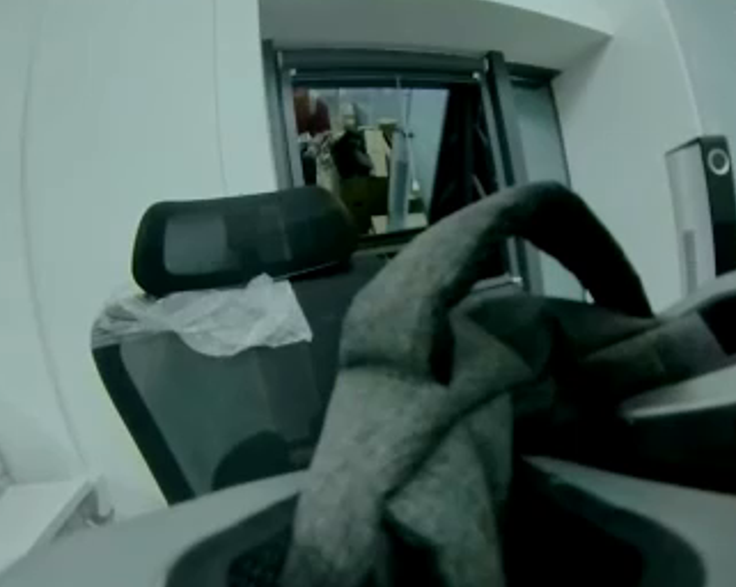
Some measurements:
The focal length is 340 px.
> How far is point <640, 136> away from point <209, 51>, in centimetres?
Roughly 145.9 cm in a straight line.
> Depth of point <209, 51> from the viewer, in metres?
Roughly 0.713 m from the viewpoint.
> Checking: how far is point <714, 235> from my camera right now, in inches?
The camera is 20.2 in from point <714, 235>.
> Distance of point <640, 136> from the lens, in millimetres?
The camera is 1019 mm from point <640, 136>.
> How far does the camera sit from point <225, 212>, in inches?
It's about 24.6 in away.
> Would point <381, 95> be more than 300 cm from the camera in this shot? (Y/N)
N
